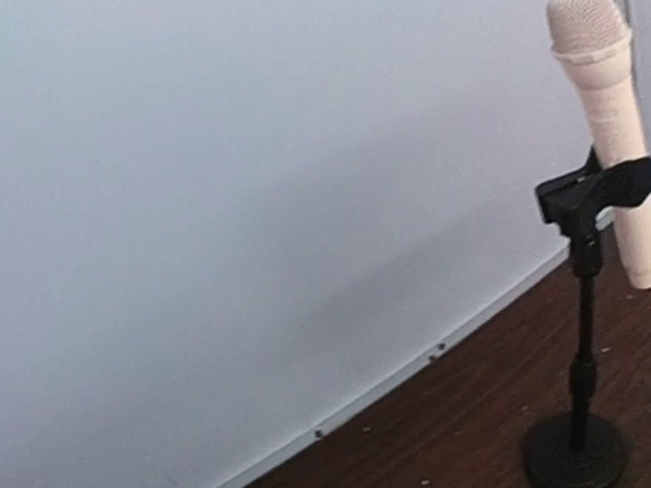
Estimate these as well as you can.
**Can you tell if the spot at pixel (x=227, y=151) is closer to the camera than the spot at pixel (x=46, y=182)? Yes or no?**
no

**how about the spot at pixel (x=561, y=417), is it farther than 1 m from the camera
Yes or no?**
no

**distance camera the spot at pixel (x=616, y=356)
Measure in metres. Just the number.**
0.547

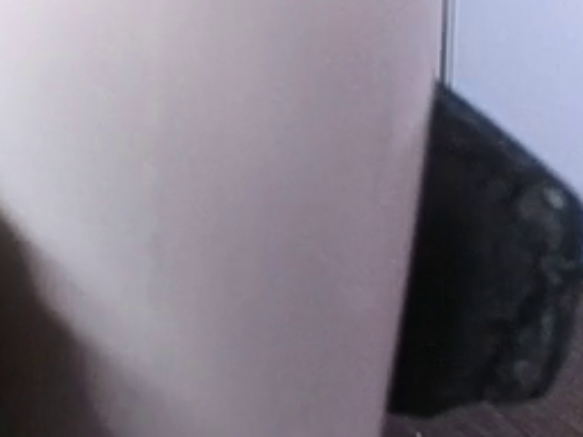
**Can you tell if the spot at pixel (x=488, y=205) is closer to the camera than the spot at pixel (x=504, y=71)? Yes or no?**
yes

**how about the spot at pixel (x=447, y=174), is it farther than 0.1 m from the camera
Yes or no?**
no

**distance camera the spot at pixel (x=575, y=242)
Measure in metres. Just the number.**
0.055

